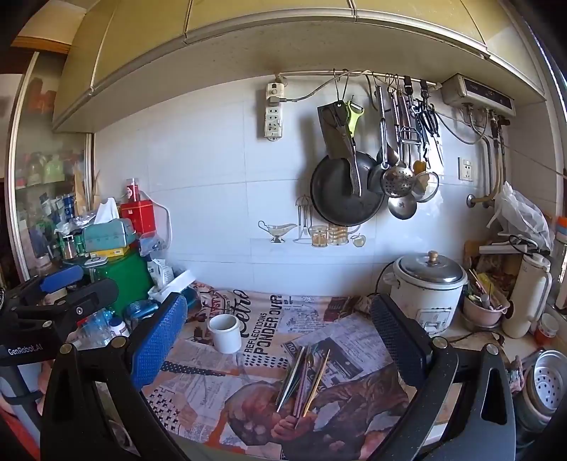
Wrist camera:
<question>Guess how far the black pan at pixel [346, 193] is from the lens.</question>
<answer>61 cm.</answer>
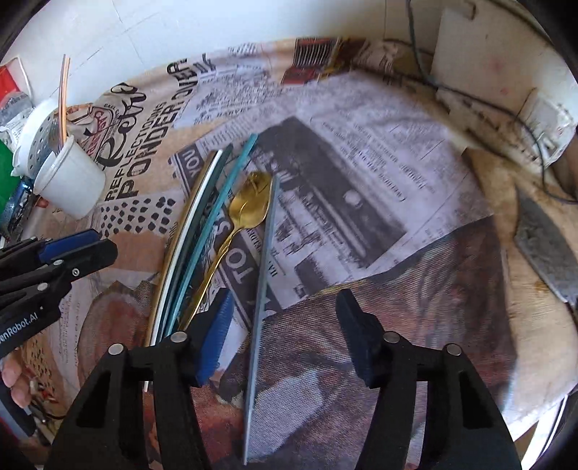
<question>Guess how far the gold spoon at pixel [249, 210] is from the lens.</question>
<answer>17 cm.</answer>
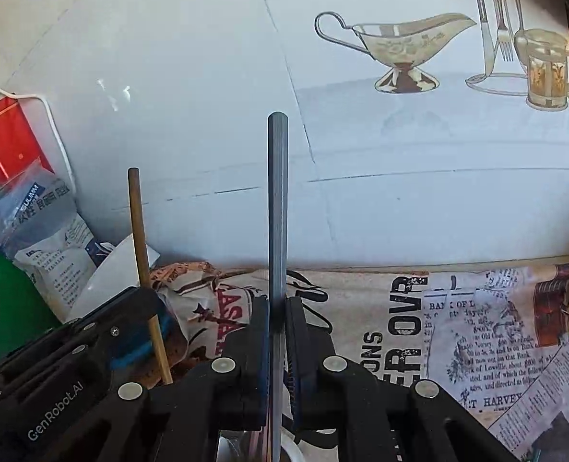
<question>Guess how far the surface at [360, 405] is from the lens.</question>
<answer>6 cm.</answer>
